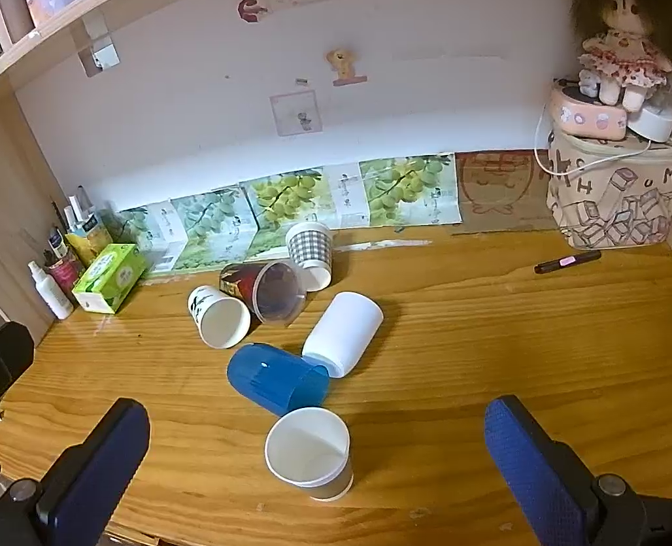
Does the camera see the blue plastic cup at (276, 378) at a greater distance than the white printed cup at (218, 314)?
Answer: no
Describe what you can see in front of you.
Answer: Several cups, some upright and some on their sides, are on a wooden table against a white wall, with a tissue pack and bottles on the left and a doll above a printed bag on the right.
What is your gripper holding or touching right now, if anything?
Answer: Nothing, it's open and empty.
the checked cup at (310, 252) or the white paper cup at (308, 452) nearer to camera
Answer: the white paper cup
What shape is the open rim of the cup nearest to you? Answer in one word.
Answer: Round
